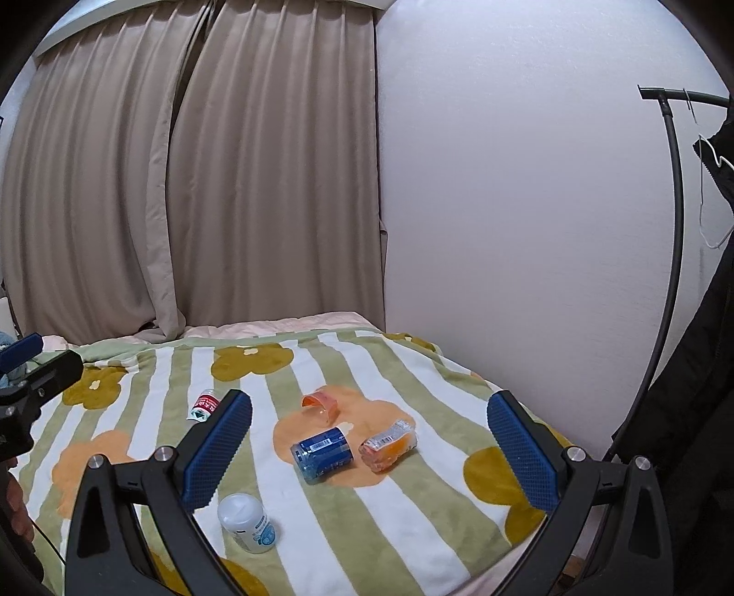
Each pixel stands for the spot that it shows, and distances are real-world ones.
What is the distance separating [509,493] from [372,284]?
1.12 metres

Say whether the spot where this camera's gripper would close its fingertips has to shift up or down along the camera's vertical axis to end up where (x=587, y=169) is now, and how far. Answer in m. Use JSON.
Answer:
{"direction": "up", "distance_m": 0.363}

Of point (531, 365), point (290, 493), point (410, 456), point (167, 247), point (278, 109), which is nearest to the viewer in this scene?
point (290, 493)

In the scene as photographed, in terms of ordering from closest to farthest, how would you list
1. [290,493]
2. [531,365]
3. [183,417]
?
[290,493] < [183,417] < [531,365]

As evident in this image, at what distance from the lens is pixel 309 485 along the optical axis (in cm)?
37.7

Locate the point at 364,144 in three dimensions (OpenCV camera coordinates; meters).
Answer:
(-0.017, -0.812, 1.185)

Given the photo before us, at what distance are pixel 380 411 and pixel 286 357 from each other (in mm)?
317

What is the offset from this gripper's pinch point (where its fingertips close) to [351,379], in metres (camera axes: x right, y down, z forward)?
(-0.040, 0.122, 0.534)

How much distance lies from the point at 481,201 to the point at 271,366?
2.508 feet

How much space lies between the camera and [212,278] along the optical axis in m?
1.08

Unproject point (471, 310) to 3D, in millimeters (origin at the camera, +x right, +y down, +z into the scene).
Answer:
(333, -10, 860)

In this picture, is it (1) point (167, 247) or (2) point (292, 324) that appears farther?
(2) point (292, 324)

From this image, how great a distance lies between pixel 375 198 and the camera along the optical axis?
124.8 centimetres

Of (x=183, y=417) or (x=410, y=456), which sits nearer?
(x=410, y=456)

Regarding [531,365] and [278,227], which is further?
[278,227]

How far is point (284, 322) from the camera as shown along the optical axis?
1.16 meters

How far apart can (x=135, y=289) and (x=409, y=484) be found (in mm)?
1180

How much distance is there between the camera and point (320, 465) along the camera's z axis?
377mm

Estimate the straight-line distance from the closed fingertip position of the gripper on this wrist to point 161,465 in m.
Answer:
0.10

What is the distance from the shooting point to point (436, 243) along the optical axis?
38.33 inches

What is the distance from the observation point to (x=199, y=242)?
3.362ft

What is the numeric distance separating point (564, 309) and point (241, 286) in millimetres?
1208

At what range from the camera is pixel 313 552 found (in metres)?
0.26

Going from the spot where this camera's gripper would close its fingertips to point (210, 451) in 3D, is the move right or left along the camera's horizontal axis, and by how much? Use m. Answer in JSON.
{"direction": "left", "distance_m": 0.051}

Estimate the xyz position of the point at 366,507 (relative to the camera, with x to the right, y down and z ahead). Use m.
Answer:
(-0.002, 0.279, 0.335)

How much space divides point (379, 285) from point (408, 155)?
2.027ft

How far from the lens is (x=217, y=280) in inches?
43.02
